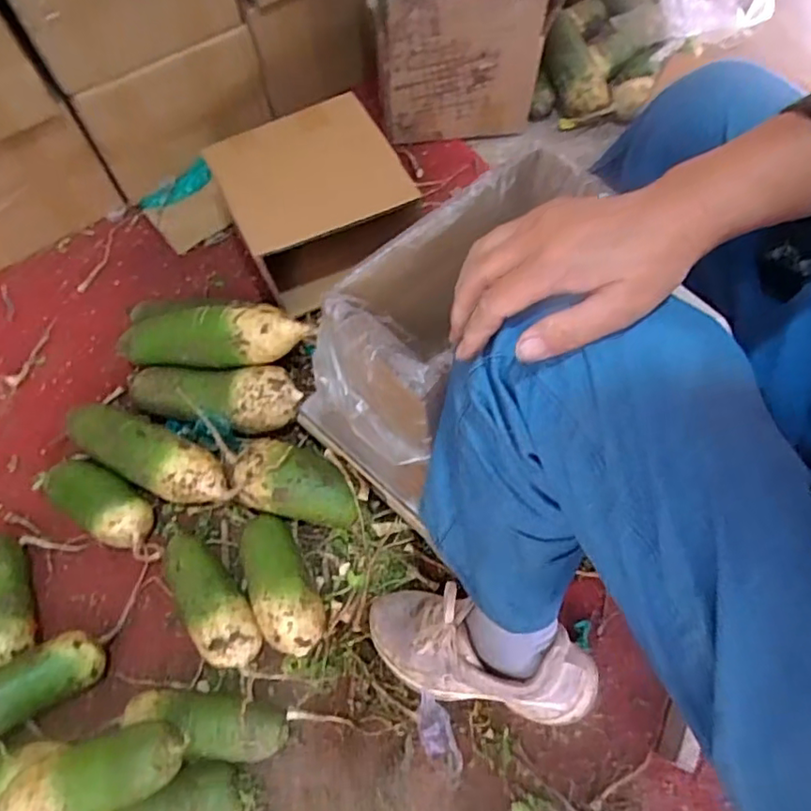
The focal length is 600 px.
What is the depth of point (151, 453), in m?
0.741
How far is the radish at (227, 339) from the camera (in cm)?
81.3
